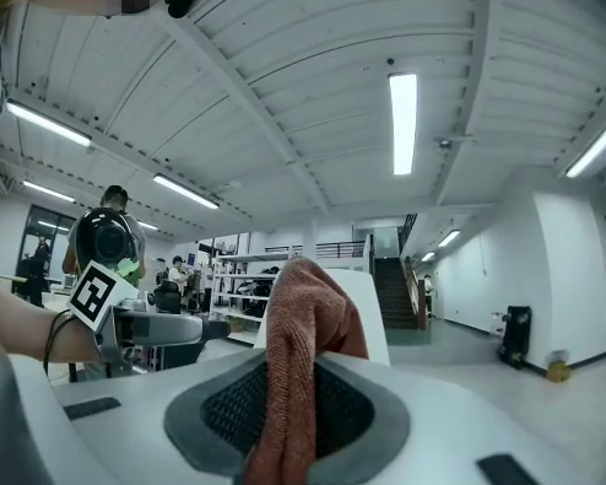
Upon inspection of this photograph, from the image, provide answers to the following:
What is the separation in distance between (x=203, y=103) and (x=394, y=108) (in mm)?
1823

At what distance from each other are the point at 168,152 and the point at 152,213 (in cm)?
250.6

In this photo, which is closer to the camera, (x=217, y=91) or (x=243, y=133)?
(x=217, y=91)

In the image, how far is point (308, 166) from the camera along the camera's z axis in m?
2.629

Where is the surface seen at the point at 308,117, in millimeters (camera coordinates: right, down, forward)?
(74, -1357, 1832)

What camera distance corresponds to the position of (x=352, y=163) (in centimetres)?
252.3

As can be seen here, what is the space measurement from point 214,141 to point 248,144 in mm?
450

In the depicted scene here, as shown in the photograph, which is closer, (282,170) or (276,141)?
(276,141)

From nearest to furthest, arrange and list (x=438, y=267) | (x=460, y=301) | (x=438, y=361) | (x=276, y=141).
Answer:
1. (x=276, y=141)
2. (x=438, y=361)
3. (x=460, y=301)
4. (x=438, y=267)

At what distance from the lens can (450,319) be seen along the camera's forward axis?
13.899 ft

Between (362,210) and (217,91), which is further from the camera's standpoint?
(362,210)

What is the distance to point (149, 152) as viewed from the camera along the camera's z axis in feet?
6.881

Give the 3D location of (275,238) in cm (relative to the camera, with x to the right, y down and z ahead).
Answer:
(-90.0, -12.7, 602.3)

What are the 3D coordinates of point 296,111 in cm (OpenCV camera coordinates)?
(-5.4, -138.5, 175.7)

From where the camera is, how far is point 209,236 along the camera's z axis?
4682 mm

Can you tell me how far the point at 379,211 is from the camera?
3.345 m

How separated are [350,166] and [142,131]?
2.849 m

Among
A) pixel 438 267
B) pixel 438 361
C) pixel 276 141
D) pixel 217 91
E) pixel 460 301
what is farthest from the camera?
pixel 438 267

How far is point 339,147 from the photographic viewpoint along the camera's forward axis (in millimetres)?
2255

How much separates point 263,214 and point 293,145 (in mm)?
2221

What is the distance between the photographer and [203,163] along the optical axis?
8.202 feet

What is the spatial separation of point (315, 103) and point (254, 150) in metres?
1.025

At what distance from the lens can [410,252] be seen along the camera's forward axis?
513.2 centimetres
